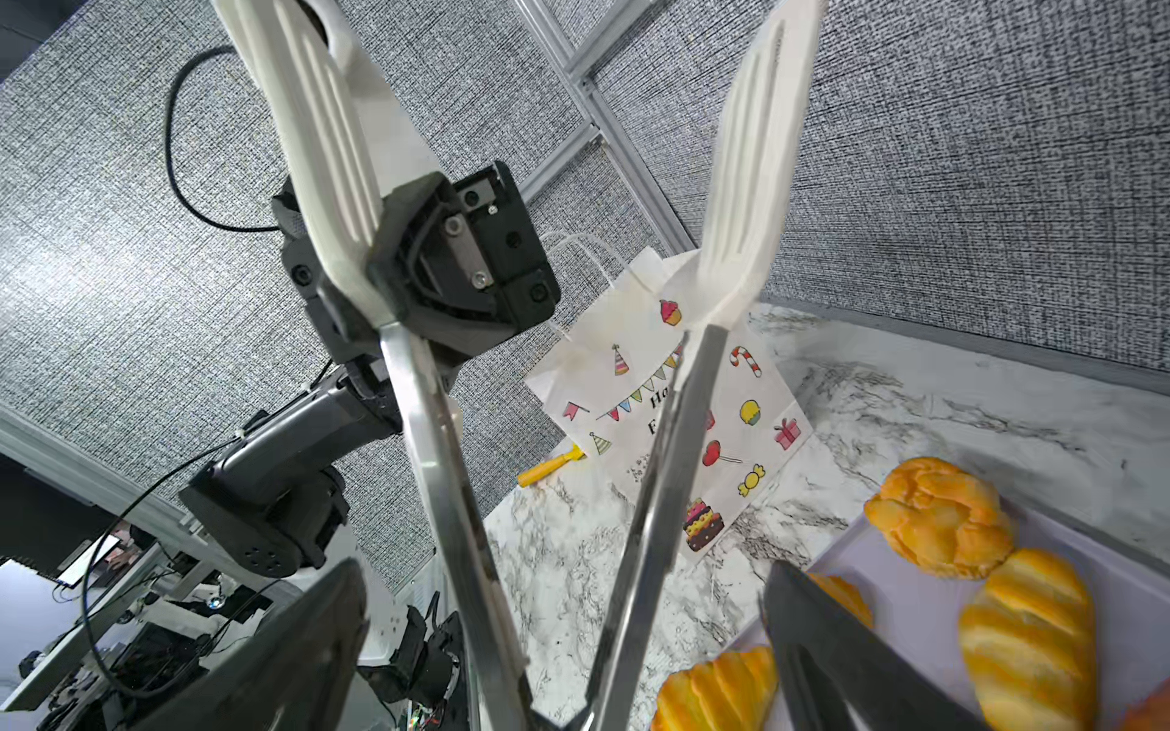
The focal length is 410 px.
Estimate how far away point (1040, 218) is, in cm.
35.0
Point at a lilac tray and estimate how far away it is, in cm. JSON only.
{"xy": [916, 602], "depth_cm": 32.9}
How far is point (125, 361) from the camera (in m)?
0.675
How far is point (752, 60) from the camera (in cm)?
10.9
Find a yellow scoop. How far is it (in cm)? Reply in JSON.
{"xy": [546, 468], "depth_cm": 78.6}
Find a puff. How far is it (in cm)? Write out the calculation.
Position in the image: (936, 513)
Opposite edges: (914, 563), (973, 476)
Span in pixels = sqrt((973 - 914)^2 + (563 - 476)^2) = 105 px
True span ≈ 7.8 cm
Depth = focal length * true span / span in pixels = 410 * 7.8 / 105 = 30.5 cm
